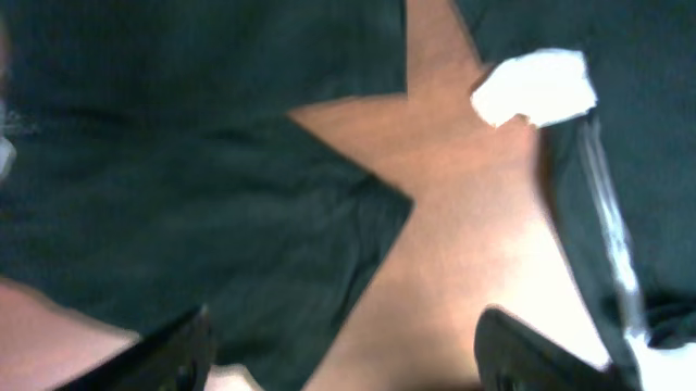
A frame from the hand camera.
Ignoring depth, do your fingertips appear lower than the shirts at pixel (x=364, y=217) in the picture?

yes

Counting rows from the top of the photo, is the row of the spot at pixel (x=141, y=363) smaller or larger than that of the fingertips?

larger

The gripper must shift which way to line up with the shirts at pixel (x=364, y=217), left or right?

right

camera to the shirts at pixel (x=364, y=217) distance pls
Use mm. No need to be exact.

about 372 mm

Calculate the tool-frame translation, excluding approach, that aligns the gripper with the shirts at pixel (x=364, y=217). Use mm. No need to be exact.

right by 19 mm, down by 106 mm

